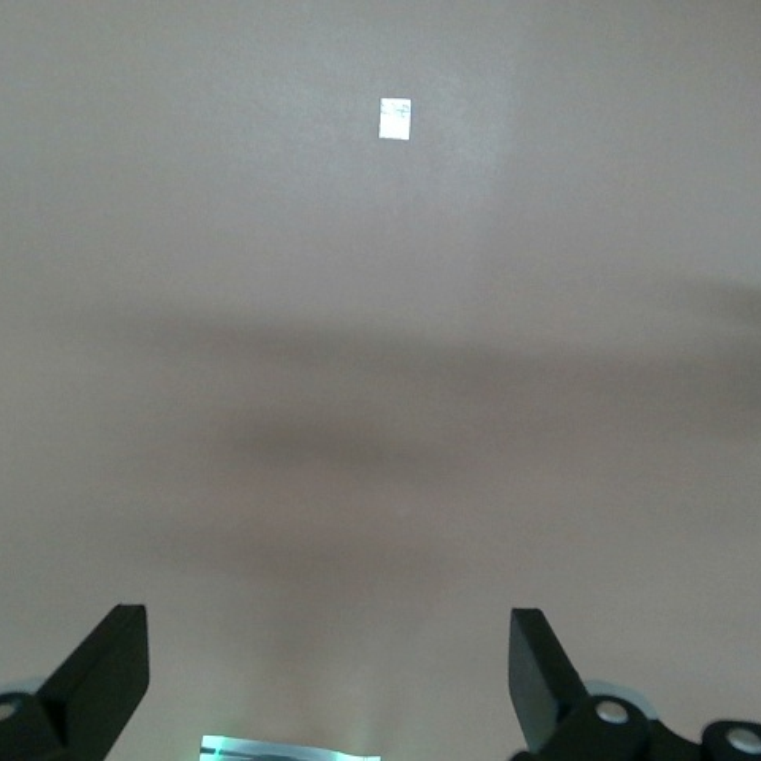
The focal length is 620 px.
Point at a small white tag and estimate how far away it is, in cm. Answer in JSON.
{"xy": [393, 110], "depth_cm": 49.3}
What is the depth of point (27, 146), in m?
0.50
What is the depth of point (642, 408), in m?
0.57
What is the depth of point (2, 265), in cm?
52.5
